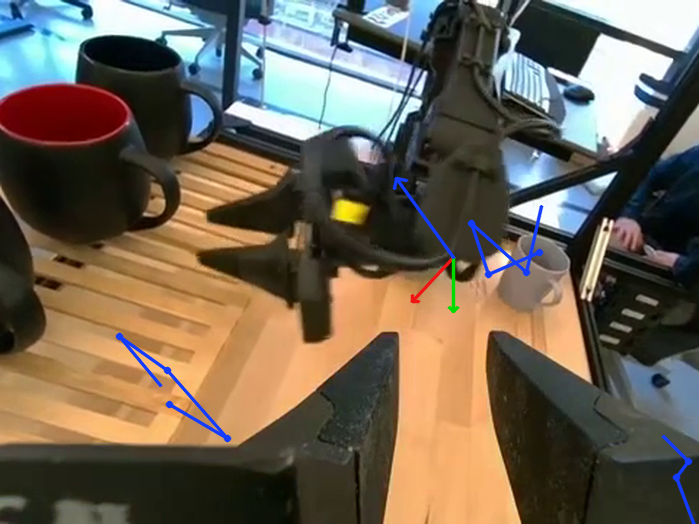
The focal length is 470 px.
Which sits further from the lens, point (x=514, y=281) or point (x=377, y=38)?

Out of point (x=377, y=38) and point (x=514, y=281), the one further from the camera is point (x=377, y=38).

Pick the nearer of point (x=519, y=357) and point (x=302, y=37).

In the depth comparison of point (x=519, y=357) and point (x=302, y=37), the closer one is point (x=519, y=357).

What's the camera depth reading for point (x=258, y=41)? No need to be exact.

Point (x=258, y=41) has a depth from the camera of 10 ft.

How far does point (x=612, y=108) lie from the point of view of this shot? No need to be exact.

In this image, the depth of point (x=612, y=108) is roughly 11 ft.

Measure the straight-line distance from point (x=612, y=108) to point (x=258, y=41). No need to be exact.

Point (x=258, y=41) lies at a distance from point (x=612, y=108) of about 8 ft.

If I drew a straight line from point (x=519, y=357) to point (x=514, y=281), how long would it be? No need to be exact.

Between point (x=519, y=357) and point (x=514, y=281), the distance is 2 ft.

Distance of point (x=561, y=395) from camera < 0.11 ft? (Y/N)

N.

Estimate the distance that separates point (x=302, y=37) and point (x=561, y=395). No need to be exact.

Measured in 3D, the distance from point (x=302, y=37) to point (x=561, y=395) is 11 ft.

